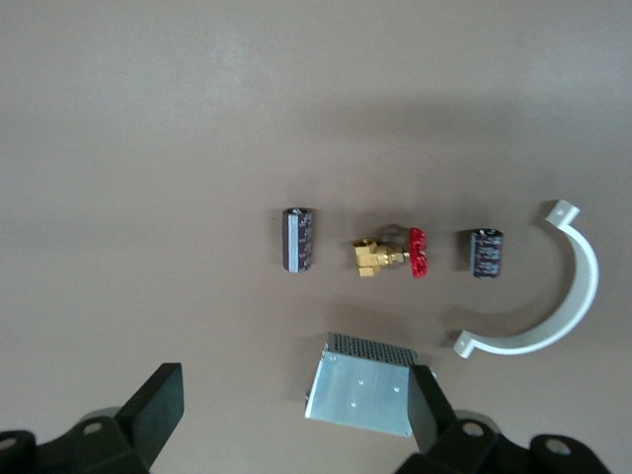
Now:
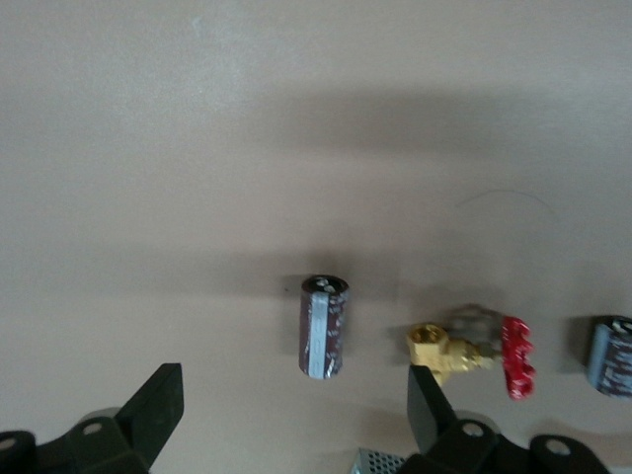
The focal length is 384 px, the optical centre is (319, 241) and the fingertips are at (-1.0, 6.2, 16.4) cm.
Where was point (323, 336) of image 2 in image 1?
[296, 242]
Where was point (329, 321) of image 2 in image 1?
[299, 232]
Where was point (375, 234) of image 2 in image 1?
[327, 180]
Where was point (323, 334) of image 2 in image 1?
[296, 241]
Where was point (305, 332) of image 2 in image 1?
[285, 242]
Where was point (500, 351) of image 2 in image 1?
[407, 250]
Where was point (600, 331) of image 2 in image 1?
[472, 237]
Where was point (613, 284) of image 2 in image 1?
[480, 207]
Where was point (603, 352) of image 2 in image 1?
[474, 249]
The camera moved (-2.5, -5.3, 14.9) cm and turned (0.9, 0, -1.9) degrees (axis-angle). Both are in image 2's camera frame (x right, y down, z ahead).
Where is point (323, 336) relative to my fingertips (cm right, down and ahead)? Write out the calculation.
In image 1: (296, 242)
Lens distortion: small
With the camera's turn undone = (296, 242) rotated by (-0.9, 0, 1.9) degrees = (296, 247)
Shift in y = 247 - 336 = -89 px
Pixels from centre = 247 - 241 = 6 px
Depth = (focal length · move down - pixels from centre · move ahead) / shift = (384 · (-5.3) - 6 · 14.9) / (-89) = (-2035.2 - 89.4) / (-89) = -2124.6 / (-89) = 23.9 cm
Right of the camera = (x - centre x) · depth / focal length = (323 - 319) · 23.9 / 384 = 0.2 cm
Down from the camera = (y - centre y) · depth / focal length = (336 - 241) · 23.9 / 384 = 5.9 cm
From the fingertips = (right, down, depth) - fingertips = (0.2, 5.9, 23.9) - (-1.0, 6.2, 16.4) = (1.2, -0.3, 7.5) cm
If I closed now, would that point be between the fingertips? no
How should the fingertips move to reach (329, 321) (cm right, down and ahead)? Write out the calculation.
In image 1: (299, 232)
Lens distortion: small
With the camera's turn undone = (299, 232) rotated by (-0.9, 0, 1.9) degrees = (299, 237)
Shift in y = 237 - 321 = -84 px
Pixels from centre = 237 - 241 = -4 px
Depth = (focal length · move down - pixels from centre · move ahead) / shift = (384 · (-5.3) - (-4) · 14.9) / (-84) = (-2035.2 - (-59.6)) / (-84) = -1975.6 / (-84) = 23.5 cm
Right of the camera = (x - centre x) · depth / focal length = (329 - 319) · 23.5 / 384 = 0.6 cm
Down from the camera = (y - centre y) · depth / focal length = (321 - 241) · 23.5 / 384 = 4.9 cm
From the fingertips = (right, down, depth) - fingertips = (0.6, 4.9, 23.5) - (-1.0, 6.2, 16.4) = (1.6, -1.3, 7.1) cm
If I closed now, would that point be between the fingertips? no
